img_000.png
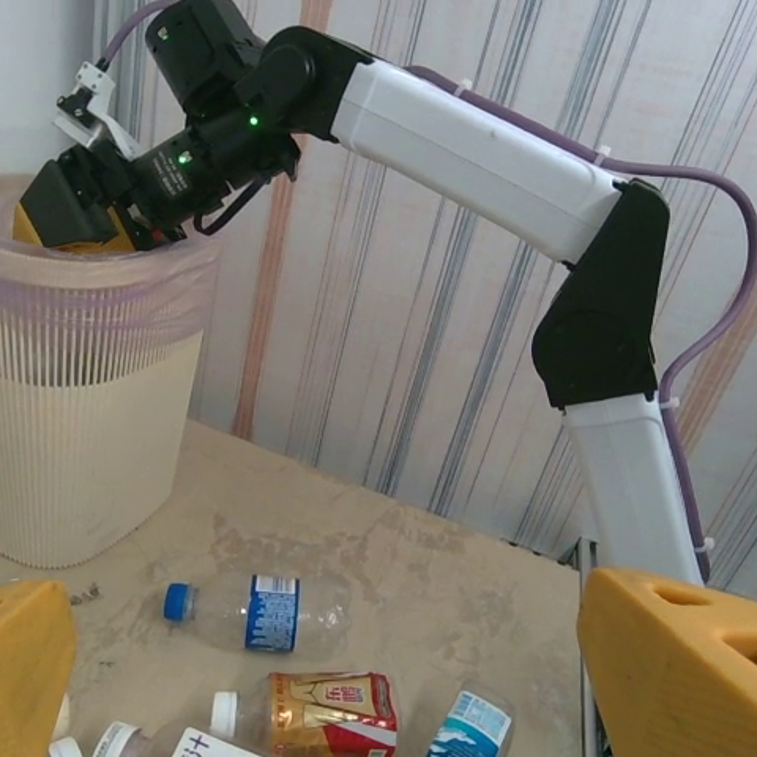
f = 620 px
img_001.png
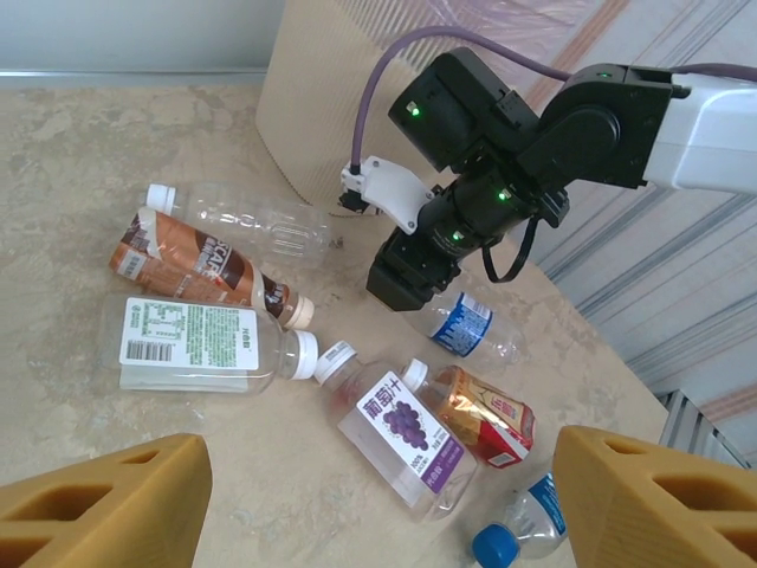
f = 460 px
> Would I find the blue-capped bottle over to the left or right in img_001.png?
Right.
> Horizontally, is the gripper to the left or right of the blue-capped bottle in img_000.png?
Right.
